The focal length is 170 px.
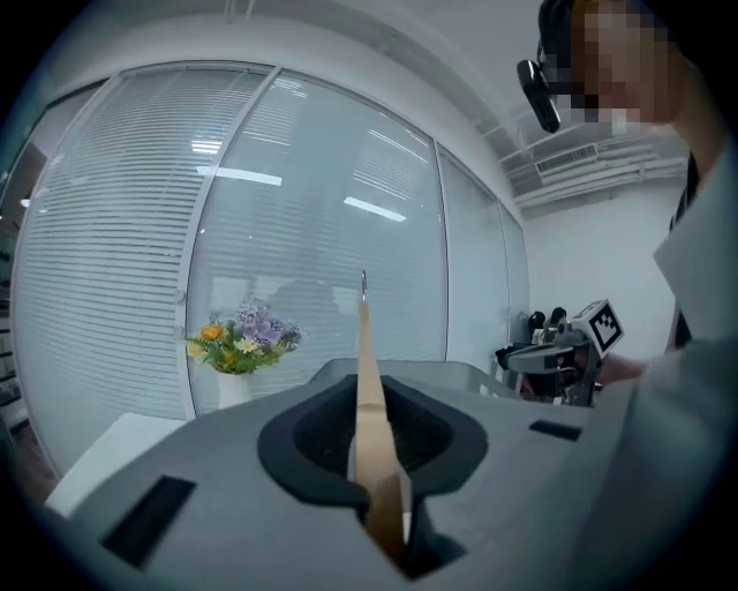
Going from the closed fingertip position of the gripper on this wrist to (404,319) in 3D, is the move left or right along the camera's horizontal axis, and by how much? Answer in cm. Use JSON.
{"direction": "right", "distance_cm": 14.7}

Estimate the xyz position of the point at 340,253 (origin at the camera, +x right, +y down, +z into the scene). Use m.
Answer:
(-0.097, -0.136, 0.601)

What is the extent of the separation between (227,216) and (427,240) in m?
0.849

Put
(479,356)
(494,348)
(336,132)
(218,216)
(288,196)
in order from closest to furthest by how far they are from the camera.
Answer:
1. (218,216)
2. (288,196)
3. (336,132)
4. (479,356)
5. (494,348)

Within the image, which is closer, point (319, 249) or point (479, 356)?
point (319, 249)

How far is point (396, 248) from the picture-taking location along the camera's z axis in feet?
2.419

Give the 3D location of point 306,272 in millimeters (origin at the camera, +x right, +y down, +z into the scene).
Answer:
(-198, -60, 535)

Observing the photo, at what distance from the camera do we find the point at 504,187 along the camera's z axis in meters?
1.841

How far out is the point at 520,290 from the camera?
1.743 m

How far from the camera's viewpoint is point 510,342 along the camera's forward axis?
145.9 centimetres

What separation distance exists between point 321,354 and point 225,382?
0.317 m

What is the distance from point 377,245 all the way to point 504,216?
1.960 m

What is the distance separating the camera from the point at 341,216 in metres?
0.611

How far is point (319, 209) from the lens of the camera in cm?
56.7

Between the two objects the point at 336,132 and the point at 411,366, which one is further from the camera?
the point at 336,132

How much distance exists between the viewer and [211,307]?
15.06 inches

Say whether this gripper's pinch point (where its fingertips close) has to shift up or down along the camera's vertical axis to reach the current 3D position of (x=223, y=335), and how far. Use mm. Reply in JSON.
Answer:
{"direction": "down", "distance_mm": 25}

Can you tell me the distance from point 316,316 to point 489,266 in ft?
4.569

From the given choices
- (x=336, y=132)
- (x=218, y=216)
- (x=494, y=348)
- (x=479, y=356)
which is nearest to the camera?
(x=218, y=216)

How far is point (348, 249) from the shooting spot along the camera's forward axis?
61.8cm

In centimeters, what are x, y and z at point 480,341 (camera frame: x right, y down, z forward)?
(80.6, 35.6, 110.2)

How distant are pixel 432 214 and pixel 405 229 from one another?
0.275 meters

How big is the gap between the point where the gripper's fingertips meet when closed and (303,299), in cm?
46.6

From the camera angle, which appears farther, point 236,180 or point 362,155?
point 362,155

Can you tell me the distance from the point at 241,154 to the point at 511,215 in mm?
2802

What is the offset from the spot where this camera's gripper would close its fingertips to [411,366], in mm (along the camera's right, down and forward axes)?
(102, 139, 310)

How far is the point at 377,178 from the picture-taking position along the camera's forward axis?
0.715m
